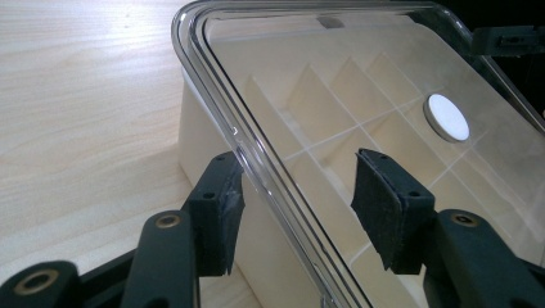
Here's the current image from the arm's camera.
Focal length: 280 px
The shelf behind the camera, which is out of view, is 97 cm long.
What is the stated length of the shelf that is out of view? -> 97 cm
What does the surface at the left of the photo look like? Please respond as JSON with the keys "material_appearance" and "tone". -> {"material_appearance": "wood grain", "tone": "light"}
Which sits further from the lens, the spot at column 133, row 191 or the spot at column 116, row 51? Tell me briefly. -> Looks like the spot at column 116, row 51.
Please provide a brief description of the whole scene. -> A cream container with internal compartments and a clear lid rests on a light wood-grain surface. A small, round white object is on the lid. Two dark gripper fingers extend into view from the bottom of the photo.
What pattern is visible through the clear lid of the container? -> A grid of pale, roughly square compartments is visible through the lid.
Depth of the cream divided box located at column 212, row 145 minus depth of the spot at column 192, row 69, in m? Tell me briefly. -> Around 0.03 m deeper.
